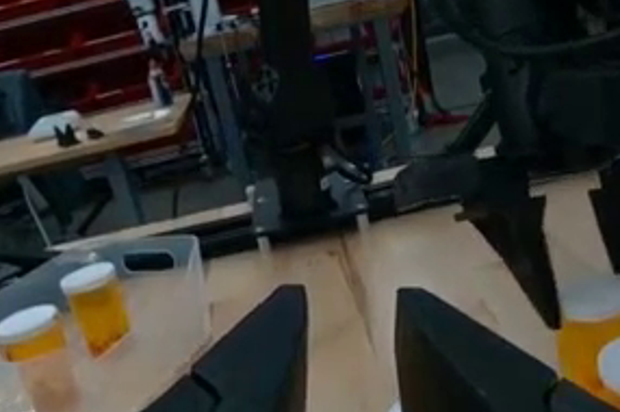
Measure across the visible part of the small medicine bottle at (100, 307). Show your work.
Physical span ≈ 6.6 cm
Opposite edges: (83, 267), (116, 342)
Span in pixels = sqrt((116 - 83)^2 + (342 - 267)^2) = 82 px
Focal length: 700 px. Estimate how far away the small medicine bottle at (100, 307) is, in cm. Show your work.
Distance = focal length * physical span / span in pixels = 700 * 6.6 / 82 = 56.3 cm
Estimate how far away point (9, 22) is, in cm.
377.7
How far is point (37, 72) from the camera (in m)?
3.686
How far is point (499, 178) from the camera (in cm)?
36.0
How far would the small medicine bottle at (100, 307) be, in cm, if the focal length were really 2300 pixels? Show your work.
Distance = focal length * physical span / span in pixels = 2300 * 6.6 / 82 = 185.1 cm
